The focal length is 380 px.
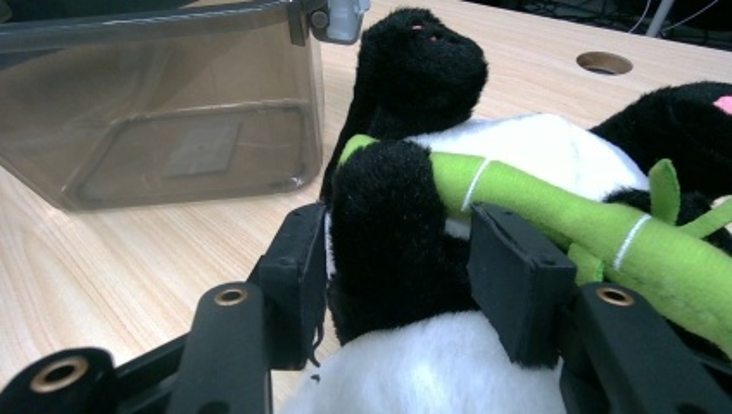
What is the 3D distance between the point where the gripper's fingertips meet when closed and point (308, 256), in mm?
42

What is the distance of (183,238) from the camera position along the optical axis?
242mm

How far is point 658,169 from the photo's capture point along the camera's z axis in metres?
0.078

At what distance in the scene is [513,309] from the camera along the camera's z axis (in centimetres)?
7.0

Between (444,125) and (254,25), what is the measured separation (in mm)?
106

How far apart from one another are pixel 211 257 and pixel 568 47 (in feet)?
1.335

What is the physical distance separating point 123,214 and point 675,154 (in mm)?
306

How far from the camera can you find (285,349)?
2.86 inches

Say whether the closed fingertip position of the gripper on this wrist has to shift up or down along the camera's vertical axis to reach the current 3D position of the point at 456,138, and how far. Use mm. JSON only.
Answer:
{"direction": "up", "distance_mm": 30}

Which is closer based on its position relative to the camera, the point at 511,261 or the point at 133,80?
the point at 511,261

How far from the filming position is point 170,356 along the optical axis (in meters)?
0.063

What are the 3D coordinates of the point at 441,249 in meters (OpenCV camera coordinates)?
(0.019, 0.011, 0.096)

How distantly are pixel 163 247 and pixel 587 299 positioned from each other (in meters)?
0.242

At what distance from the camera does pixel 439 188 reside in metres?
0.095

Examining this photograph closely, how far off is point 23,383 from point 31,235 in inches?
10.66

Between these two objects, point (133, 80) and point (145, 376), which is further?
point (133, 80)

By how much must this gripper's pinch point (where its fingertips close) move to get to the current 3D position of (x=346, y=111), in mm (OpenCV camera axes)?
(-26, -91, 221)

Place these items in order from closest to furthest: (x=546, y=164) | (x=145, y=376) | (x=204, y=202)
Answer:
(x=145, y=376)
(x=546, y=164)
(x=204, y=202)

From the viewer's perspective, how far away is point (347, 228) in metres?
0.098

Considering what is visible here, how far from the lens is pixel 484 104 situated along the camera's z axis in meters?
0.330

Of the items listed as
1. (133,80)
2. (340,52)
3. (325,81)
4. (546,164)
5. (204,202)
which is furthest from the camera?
(340,52)

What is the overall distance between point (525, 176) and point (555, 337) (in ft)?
0.124

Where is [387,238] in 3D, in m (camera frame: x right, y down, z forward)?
(0.006, 0.008, 0.098)

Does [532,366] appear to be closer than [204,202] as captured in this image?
Yes

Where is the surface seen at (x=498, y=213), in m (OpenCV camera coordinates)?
(0.030, 0.001, 0.085)

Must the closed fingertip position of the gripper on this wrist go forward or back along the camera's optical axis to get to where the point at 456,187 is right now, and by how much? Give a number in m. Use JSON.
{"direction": "back", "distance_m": 0.019}

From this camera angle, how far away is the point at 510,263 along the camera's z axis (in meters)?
0.071
